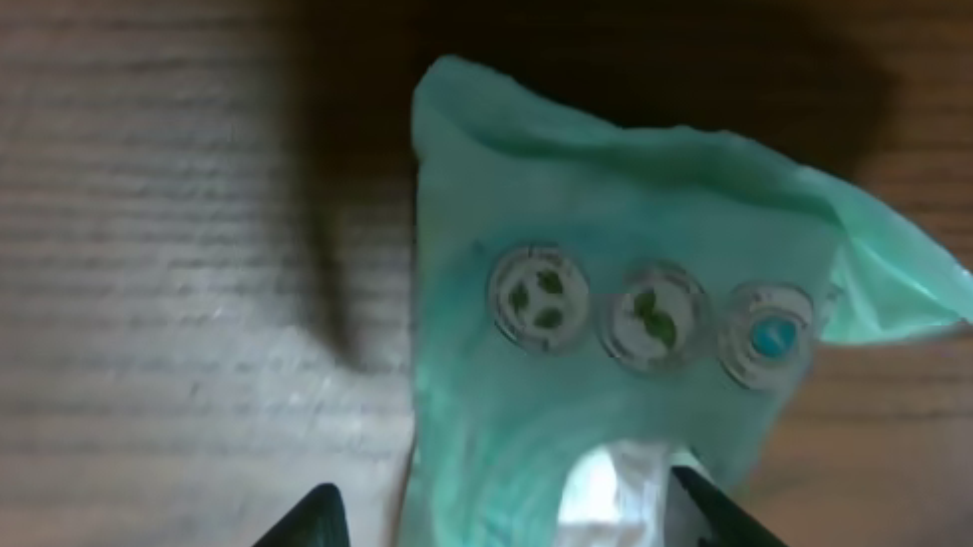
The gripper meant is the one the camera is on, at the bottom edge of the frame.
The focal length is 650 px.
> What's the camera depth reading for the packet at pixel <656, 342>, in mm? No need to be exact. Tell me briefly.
About 86 mm.
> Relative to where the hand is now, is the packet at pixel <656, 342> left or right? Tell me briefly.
Right, no doubt.
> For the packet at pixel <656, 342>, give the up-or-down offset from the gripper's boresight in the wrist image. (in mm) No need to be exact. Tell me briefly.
Looks like 30 mm up.
